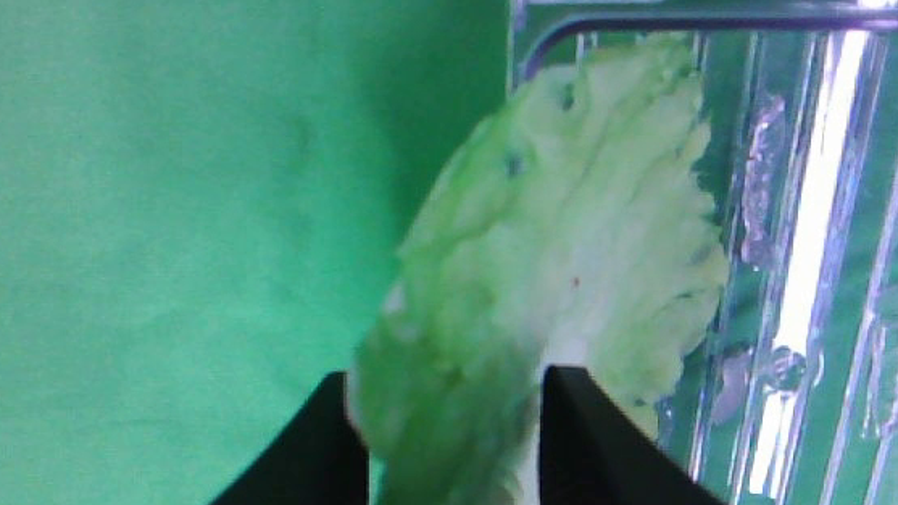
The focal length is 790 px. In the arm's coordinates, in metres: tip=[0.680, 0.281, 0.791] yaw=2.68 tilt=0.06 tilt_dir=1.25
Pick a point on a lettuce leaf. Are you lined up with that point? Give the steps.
Lettuce leaf: pixel (566, 268)
Where the gripper would land: (449, 425)
Offset right in the picture ≈ 0.018 m
Offset up in the picture ≈ 0.022 m
Picture right, in the arm's axes = (cos(yaw), sin(yaw)) = (cos(2.68), sin(2.68)) = (-0.895, 0.445)
Picture up, in the arm's axes = (-sin(yaw), cos(yaw)) = (-0.445, -0.895)
Move = offset right × picture right + offset up × picture up = 0.018 × (-0.895, 0.445) + 0.022 × (-0.445, -0.895) = (-0.026, -0.012) m
New position = tip + move = (0.680, 0.281) + (-0.026, -0.012) = (0.654, 0.269) m
Length of the move = √((-0.026)² + (-0.012)²) = 0.029 m
Lined up (within 0.02 m)? 0.029 ≥ 0.02, so no
